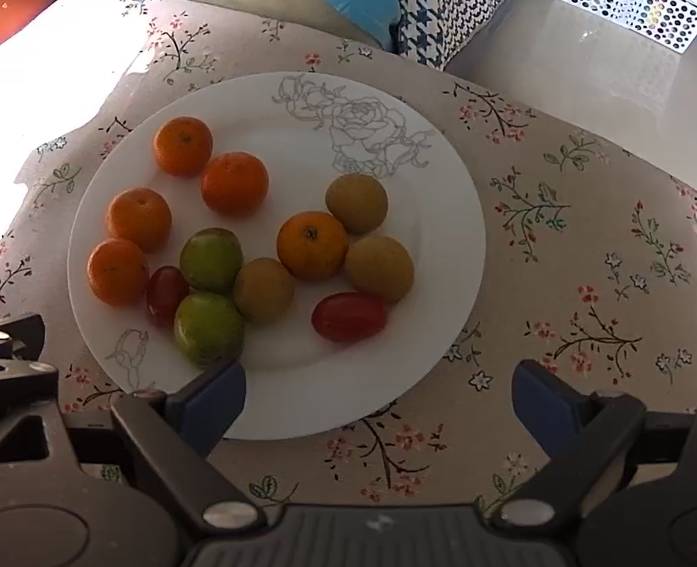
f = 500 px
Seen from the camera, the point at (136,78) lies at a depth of 30 cm.
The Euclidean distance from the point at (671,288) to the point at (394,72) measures 21 cm.
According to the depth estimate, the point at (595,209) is 25 cm from the camera.
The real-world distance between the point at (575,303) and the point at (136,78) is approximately 30 cm.
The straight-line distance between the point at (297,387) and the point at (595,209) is 18 cm.
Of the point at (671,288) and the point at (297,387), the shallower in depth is the point at (297,387).
